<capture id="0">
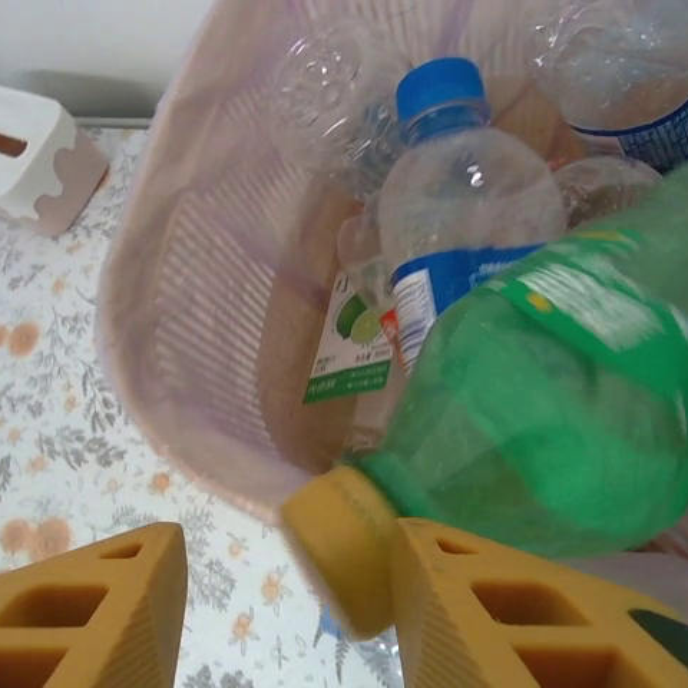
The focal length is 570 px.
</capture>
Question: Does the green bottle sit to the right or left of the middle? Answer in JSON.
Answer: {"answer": "right"}

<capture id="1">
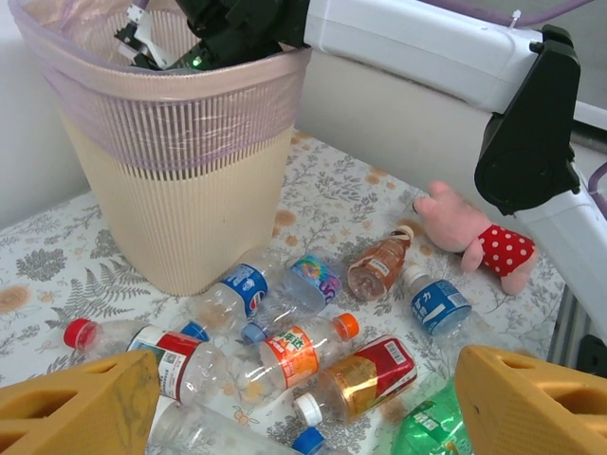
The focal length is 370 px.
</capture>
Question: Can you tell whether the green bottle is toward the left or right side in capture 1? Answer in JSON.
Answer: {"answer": "right"}

